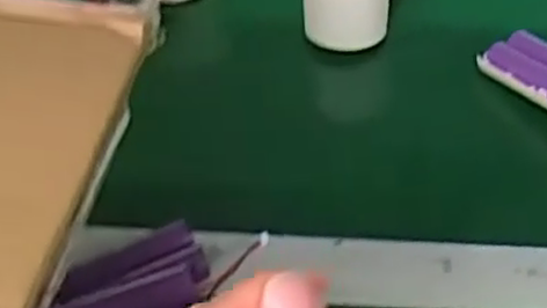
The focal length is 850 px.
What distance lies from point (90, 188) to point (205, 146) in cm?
33.9

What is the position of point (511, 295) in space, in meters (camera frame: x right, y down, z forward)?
(0.119, 0.071, 0.413)

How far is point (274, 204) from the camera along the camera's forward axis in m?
0.626

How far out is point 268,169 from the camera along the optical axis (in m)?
0.627

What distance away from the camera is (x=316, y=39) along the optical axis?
0.558 metres

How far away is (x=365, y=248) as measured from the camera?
17.43 inches

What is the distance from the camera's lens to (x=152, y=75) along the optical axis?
612mm

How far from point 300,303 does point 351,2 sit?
1.115ft

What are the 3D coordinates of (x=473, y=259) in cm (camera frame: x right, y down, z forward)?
(10.3, 5.5, 42.8)

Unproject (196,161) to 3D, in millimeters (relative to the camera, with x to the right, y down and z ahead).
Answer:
(-54, 6, 613)

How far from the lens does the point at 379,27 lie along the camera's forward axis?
0.557 m

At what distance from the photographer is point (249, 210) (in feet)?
2.045

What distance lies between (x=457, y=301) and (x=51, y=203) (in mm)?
224

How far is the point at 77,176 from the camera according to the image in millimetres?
279

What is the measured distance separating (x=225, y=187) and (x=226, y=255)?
0.178 m

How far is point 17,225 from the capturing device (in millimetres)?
263

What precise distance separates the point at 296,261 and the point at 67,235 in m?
0.191

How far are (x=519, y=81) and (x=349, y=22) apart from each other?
0.117 meters
